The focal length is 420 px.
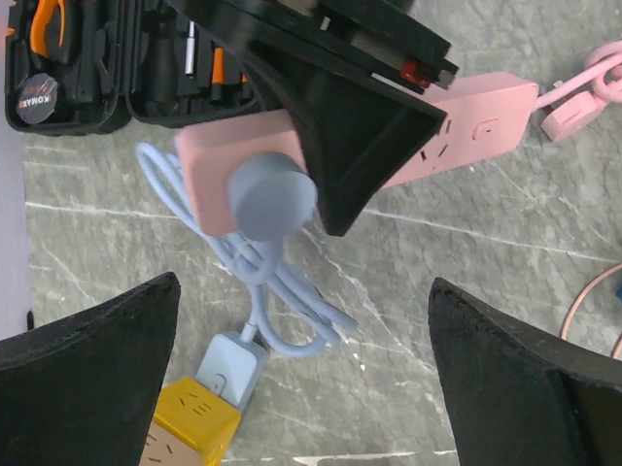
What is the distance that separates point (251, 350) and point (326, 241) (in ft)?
0.355

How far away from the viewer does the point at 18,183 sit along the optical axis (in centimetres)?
45.7

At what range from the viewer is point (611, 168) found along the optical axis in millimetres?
295

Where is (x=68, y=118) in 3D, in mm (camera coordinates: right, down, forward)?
(-250, -118, 435)

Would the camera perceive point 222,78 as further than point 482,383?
Yes

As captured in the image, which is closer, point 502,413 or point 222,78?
point 502,413

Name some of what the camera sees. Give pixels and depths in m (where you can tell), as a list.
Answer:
- strip [453, 117]
- yellow cube adapter [187, 437]: 0.278 m
- plug [270, 192]: 0.167 m

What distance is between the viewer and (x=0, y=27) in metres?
0.462

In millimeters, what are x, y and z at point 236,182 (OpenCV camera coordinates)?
(-29, -20, 168)

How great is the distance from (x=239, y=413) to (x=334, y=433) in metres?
0.079

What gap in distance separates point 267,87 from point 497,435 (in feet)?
0.521

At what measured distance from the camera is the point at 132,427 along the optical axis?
113 millimetres

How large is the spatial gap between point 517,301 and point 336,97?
0.761 feet

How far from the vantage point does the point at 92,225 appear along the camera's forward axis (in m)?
0.430

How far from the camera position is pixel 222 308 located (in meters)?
0.380

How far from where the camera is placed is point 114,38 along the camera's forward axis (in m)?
0.405

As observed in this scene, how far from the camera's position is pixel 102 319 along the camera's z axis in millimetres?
101

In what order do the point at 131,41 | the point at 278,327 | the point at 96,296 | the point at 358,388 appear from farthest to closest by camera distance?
the point at 96,296 > the point at 131,41 > the point at 278,327 > the point at 358,388
